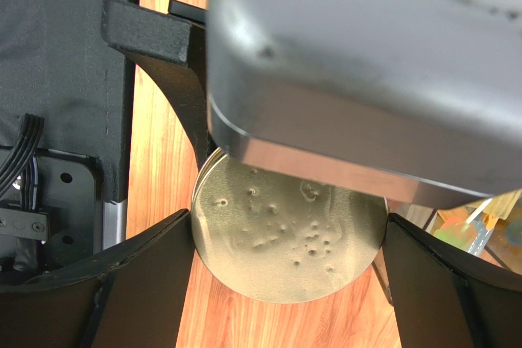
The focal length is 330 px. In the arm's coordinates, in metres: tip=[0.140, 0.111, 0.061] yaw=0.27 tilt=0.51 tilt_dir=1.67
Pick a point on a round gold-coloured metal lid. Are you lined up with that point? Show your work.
Round gold-coloured metal lid: at (288, 231)
Going straight down, the gripper lands at: (289, 220)
Error right in the image ≈ -0.002 m
Error up in the image ≈ 0.001 m
Image right, in the arm's axes = (cos(yaw), sin(yaw)) = (cos(0.27), sin(0.27)) = (0.964, 0.267)
Image up, in the arm's axes = (-sin(yaw), cos(yaw)) = (-0.267, 0.964)
Move = error right × image right + error up × image up = -0.002 × (0.964, 0.267) + 0.001 × (-0.267, 0.964) = (-0.002, 0.000) m
New position = tip + move = (0.140, 0.111) + (-0.002, 0.000) = (0.138, 0.111) m
Length of the move = √((-0.002)² + 0.000²) = 0.002 m
Lined up (within 0.02 m)? 0.002 < 0.02, so yes
